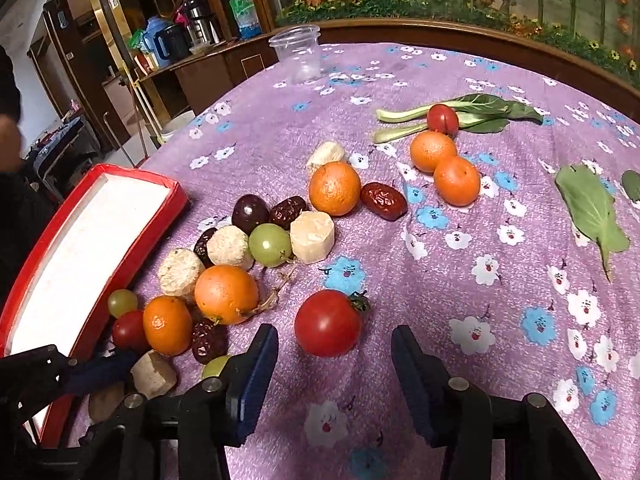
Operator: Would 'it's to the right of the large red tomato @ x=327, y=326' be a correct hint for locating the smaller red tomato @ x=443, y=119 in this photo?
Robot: yes
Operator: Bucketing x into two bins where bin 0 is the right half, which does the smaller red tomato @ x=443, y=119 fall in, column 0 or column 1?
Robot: column 0
